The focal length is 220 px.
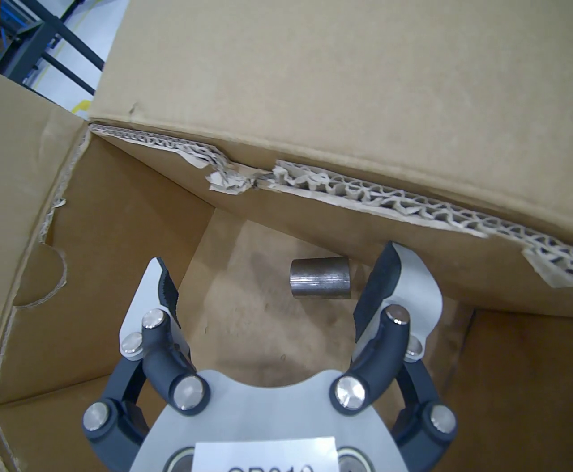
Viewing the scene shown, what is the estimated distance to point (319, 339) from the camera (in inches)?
8.18

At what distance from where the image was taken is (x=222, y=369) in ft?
0.763

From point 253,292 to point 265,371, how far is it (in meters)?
0.078

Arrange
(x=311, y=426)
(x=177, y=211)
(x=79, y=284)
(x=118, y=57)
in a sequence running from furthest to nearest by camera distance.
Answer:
(x=177, y=211) > (x=79, y=284) > (x=118, y=57) > (x=311, y=426)

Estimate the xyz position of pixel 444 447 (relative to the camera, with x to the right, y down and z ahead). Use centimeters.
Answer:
(5.0, 6.4, 6.1)

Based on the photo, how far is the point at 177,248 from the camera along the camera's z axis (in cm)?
24.6

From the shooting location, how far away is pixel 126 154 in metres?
0.161

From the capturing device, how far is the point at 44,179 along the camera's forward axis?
0.127m

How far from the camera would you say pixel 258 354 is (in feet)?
0.732

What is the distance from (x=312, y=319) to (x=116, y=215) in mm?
197

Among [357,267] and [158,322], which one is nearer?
[158,322]

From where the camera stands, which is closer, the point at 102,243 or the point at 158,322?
the point at 158,322

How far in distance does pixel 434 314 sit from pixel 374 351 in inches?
1.17

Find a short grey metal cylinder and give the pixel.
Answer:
[320, 278]

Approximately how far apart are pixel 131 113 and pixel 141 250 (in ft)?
0.447

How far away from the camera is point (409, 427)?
0.066 meters

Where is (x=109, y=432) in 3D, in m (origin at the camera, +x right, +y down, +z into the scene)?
(-0.052, 0.059, 0.061)

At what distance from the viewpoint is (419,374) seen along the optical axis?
0.247 ft
